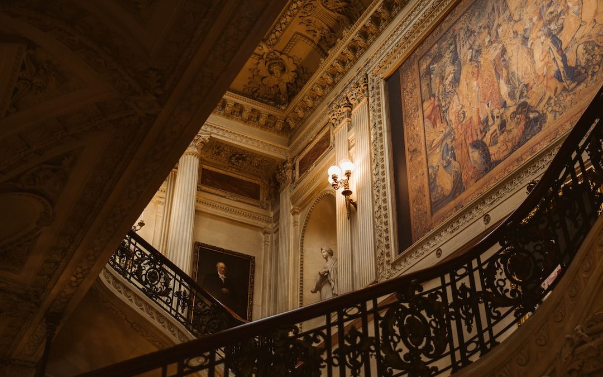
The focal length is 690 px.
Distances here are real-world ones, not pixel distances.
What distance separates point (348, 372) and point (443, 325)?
122 inches

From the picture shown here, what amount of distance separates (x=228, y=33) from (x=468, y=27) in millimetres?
4932

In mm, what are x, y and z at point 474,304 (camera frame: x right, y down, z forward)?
(994, 666, 3936)

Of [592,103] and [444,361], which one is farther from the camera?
[444,361]

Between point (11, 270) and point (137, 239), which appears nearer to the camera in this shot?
point (11, 270)

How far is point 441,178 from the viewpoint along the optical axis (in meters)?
8.24

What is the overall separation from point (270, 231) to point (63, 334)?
17.3ft

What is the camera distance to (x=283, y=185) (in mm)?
12523

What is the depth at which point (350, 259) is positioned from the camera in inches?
374

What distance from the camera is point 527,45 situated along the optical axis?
24.6ft

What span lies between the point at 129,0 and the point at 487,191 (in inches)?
172

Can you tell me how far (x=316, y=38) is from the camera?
39.1 feet

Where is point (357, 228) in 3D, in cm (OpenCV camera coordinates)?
(79, 56, 962)

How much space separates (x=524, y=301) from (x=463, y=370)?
54 cm

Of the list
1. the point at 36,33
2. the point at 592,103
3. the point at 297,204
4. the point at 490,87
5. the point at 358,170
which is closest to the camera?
the point at 592,103

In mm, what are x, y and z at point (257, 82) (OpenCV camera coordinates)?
(-811, -1964, 12711)

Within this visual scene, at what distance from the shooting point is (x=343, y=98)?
11.0 metres

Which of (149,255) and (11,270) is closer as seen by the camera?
(11,270)

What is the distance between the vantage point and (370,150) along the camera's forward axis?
9852 mm

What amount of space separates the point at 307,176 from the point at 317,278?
1.79 m

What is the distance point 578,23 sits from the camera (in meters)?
6.86

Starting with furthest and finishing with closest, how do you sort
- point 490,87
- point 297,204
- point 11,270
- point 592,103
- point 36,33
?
point 297,204 > point 490,87 > point 11,270 > point 36,33 > point 592,103

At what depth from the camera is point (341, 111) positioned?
36.0 feet
